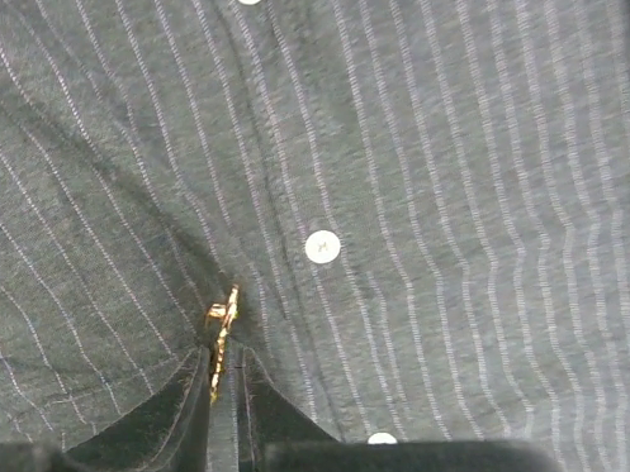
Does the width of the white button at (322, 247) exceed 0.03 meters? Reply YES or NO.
NO
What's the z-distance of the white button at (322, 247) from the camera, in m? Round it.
0.18 meters
